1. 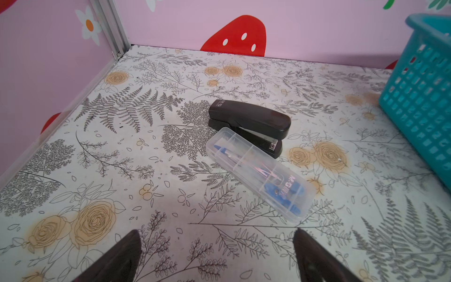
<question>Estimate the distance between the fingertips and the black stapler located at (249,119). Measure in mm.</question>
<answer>128 millimeters</answer>
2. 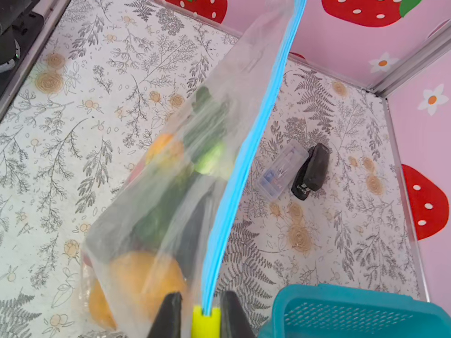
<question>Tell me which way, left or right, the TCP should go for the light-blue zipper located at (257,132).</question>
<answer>right</answer>
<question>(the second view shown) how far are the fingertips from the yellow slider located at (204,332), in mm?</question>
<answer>10 millimeters</answer>
